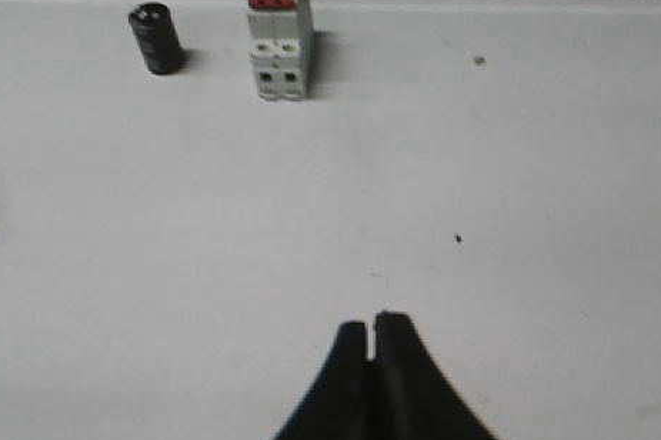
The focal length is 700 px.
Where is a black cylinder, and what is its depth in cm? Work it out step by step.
Location: (152, 22)
Edges: (145, 4), (170, 73)
Size in pixels = sqrt((170 - 145)^2 + (73 - 4)^2) = 73 px
Real size ≈ 5.2 cm
Distance = focal length * real size / size in pixels = 700 * 5.2 / 73 = 49.9 cm
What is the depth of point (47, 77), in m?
0.542
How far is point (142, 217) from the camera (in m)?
0.453
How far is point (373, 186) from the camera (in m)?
0.466
